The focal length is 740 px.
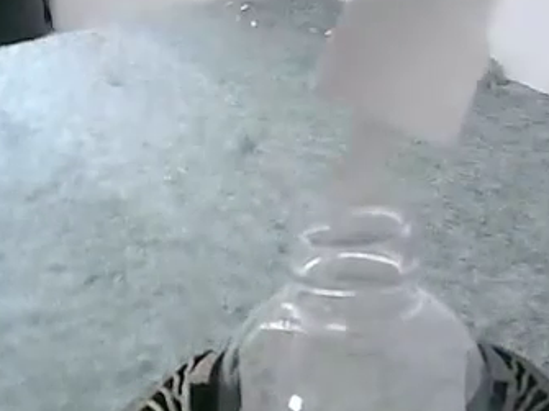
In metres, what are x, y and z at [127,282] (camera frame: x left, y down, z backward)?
(0.073, 0.039, -0.385)

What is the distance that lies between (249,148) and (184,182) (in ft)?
0.185

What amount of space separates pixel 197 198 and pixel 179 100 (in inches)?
5.22

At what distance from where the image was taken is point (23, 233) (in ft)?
1.381

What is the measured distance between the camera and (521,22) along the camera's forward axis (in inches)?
21.35

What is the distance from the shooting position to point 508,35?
557mm

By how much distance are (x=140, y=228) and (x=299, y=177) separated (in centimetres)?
10.3

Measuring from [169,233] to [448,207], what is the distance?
0.526ft

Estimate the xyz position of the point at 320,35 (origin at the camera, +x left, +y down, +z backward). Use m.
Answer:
(-0.041, -0.152, -0.661)

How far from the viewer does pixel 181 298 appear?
37.3 cm

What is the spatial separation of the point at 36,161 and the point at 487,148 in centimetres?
28.8

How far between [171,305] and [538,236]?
0.668 ft

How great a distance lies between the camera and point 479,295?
0.365m

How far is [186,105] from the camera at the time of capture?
54.8 centimetres

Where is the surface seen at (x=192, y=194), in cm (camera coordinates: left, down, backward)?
(4.8, -0.7, -45.1)

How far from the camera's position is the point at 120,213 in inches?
17.12

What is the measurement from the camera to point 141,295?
37.6 centimetres

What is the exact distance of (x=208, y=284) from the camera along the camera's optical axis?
1.255 feet
